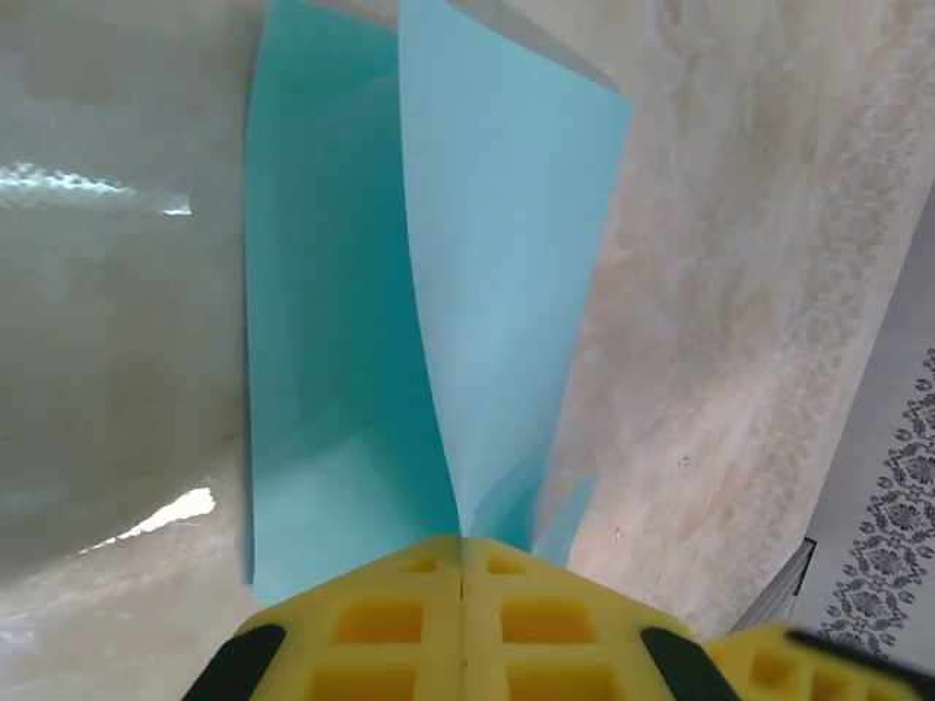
I need to move sideways to line up with the paper at (x=374, y=459), and the move is 19 millimetres left.
The paper at (x=374, y=459) is at a depth of 123 millimetres.
